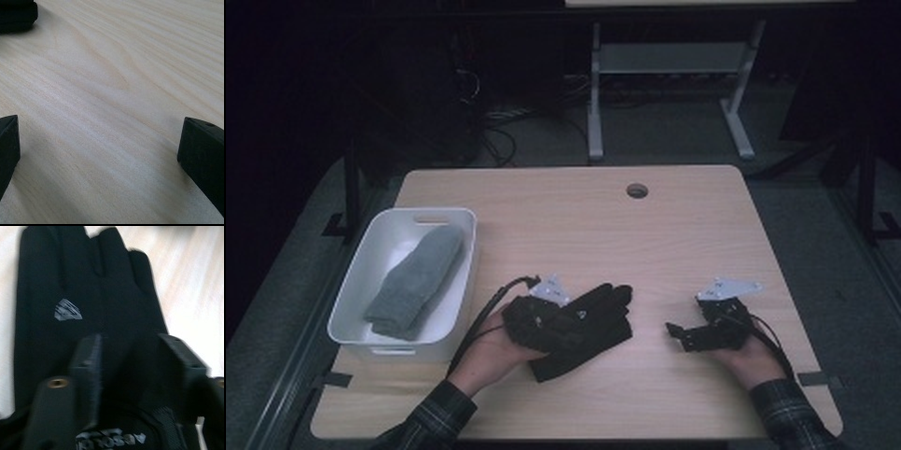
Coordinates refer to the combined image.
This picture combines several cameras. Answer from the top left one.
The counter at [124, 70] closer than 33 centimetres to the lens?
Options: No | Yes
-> Yes
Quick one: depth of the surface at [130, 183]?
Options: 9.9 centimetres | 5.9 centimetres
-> 9.9 centimetres
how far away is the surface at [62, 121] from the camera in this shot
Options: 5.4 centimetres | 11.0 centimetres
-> 11.0 centimetres
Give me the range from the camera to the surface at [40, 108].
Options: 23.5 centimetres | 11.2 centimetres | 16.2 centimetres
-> 11.2 centimetres
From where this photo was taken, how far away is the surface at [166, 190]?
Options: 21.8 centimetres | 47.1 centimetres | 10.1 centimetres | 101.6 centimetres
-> 10.1 centimetres
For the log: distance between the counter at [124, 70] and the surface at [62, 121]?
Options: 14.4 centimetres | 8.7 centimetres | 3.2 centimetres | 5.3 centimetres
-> 5.3 centimetres
